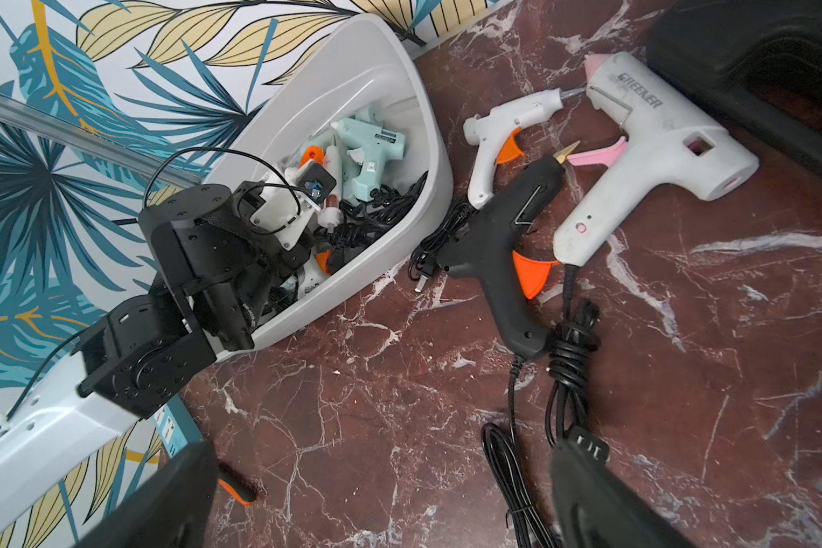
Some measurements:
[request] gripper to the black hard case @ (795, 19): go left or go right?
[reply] right
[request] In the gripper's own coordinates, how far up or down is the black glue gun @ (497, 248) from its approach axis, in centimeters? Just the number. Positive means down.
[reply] +6.6
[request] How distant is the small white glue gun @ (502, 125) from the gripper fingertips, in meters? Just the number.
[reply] 0.373
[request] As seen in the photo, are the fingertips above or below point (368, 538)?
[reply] above
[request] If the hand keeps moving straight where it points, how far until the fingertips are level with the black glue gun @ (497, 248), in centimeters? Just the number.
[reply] 26.0
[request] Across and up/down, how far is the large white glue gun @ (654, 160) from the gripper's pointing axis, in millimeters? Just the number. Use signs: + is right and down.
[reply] +218, -21
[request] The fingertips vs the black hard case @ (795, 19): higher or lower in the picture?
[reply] lower
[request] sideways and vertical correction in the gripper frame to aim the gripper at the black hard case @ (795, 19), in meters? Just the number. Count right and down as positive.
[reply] +0.266, -0.110
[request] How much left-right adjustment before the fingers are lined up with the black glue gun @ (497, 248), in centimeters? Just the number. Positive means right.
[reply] +11.3
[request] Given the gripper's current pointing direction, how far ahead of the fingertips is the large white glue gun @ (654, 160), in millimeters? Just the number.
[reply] 230
